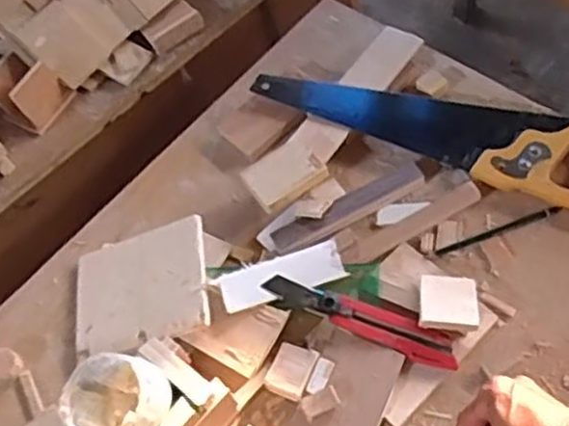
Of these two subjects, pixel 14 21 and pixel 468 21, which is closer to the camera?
pixel 14 21

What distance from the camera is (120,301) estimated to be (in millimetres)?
721

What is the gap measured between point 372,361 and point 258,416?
4.49 inches

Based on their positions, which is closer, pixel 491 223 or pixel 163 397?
pixel 163 397

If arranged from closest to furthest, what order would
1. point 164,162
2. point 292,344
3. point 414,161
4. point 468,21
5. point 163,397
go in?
point 163,397, point 292,344, point 414,161, point 164,162, point 468,21

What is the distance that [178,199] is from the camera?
0.796m

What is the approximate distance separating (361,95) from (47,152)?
360 millimetres

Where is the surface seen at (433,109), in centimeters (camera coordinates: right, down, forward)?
(16.4, -11.4, 77.1)

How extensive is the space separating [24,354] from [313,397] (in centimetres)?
30.0

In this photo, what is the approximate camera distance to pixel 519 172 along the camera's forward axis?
2.317ft

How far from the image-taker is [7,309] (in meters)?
0.776

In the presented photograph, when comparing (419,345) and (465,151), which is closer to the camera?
(419,345)

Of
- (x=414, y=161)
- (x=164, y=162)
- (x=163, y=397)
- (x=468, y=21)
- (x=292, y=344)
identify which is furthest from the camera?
(x=468, y=21)

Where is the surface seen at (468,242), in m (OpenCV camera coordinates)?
(0.182, 0.029, 0.696)

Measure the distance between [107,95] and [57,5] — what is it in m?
0.112

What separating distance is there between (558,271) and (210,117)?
0.428 m

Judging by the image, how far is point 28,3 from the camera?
0.811 meters

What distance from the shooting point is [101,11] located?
2.778 feet

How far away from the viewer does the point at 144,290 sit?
71.5 centimetres

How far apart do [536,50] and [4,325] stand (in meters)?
1.440

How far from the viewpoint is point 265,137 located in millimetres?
797

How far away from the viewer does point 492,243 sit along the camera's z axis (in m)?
0.693

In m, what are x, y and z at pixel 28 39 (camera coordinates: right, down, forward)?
(-0.282, -0.194, 0.823)
